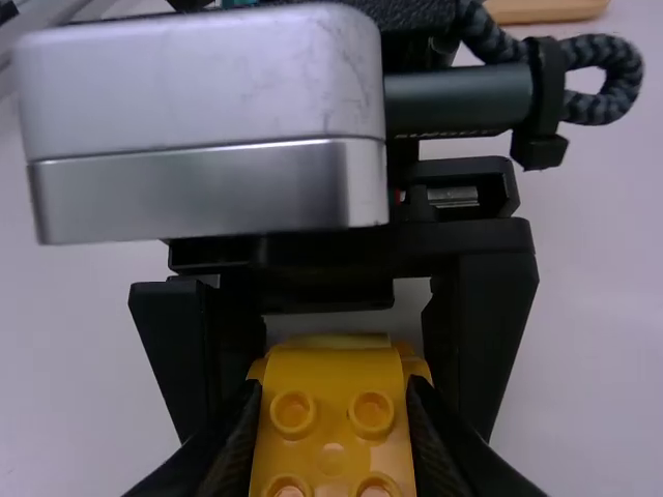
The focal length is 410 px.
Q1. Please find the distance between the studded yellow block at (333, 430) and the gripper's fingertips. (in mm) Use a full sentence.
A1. From the end effector fingertips to the studded yellow block at (333, 430) it is 10 millimetres.

